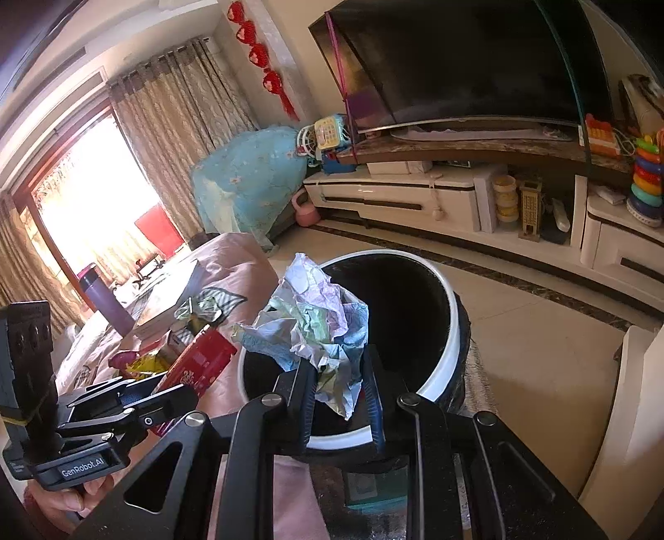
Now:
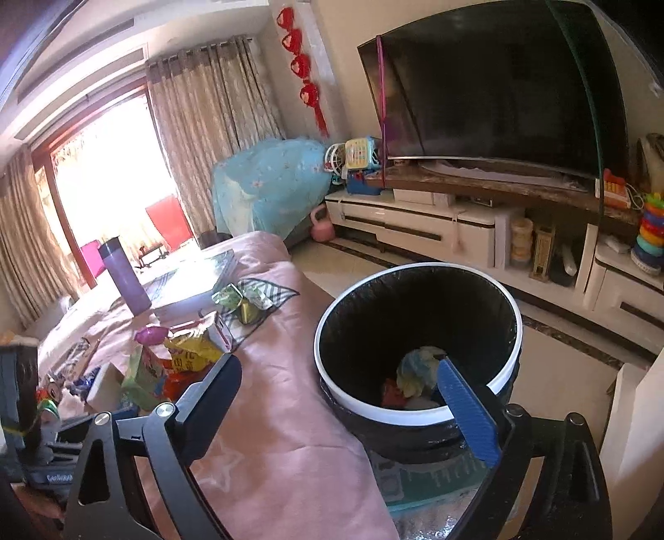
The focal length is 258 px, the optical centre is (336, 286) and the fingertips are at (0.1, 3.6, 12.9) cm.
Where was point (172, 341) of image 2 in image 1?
[131, 366]
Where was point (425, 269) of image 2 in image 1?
[363, 258]
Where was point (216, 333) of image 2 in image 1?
[170, 352]
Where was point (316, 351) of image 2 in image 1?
[239, 365]
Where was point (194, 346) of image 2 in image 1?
[149, 367]
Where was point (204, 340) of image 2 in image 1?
[157, 361]
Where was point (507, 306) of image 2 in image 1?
[444, 294]
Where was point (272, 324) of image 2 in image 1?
[218, 336]
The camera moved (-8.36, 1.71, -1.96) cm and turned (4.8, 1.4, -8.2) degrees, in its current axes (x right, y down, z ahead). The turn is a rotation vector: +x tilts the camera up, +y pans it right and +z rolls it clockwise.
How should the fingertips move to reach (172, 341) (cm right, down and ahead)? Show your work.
Match in image 1: (131, 366)
Lens distortion: too large to triangulate
Depth ~ 23.8 cm
Right of the camera ~ -18.2 cm
Down from the camera ~ 6.1 cm
From the fingertips = (right, down, depth) - fingertips = (-18.2, 6.1, 23.8) - (0.1, 3.6, 12.9) = (-18.3, 2.5, 10.9) cm
Between the fingers? no
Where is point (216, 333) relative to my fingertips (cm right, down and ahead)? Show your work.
Match in image 1: (170, 352)
Lens distortion: too large to triangulate
Depth ~ 27.1 cm
Right of the camera ~ -13.8 cm
Down from the camera ~ 5.4 cm
From the fingertips = (right, down, depth) - fingertips = (-13.8, 5.4, 27.1) - (0.1, 3.6, 12.9) = (-13.9, 1.8, 14.2) cm
Between the fingers? no
